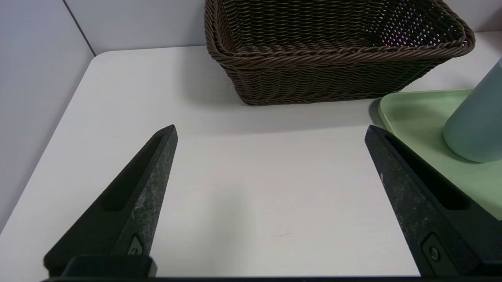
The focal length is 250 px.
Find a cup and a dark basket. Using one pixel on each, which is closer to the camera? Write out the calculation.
Cup: at (477, 125), depth ~ 25.7 cm
Dark basket: at (313, 78), depth ~ 29.4 cm
Depths: 25.7 < 29.4
Closer to the camera: cup
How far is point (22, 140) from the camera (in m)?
0.284
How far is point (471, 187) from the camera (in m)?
0.267
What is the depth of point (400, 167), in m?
0.091
